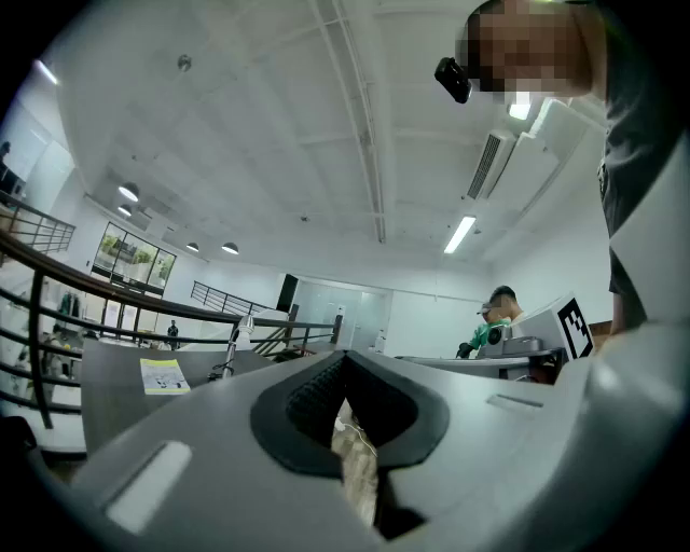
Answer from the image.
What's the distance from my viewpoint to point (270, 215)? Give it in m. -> About 4.48 m
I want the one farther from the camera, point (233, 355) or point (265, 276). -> Point (265, 276)
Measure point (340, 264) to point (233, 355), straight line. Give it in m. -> About 4.05 m
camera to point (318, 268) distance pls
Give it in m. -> About 4.71 m
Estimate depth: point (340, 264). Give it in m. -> About 4.57 m
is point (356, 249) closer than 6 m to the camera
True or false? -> True
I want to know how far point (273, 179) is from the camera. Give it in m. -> About 3.10 m
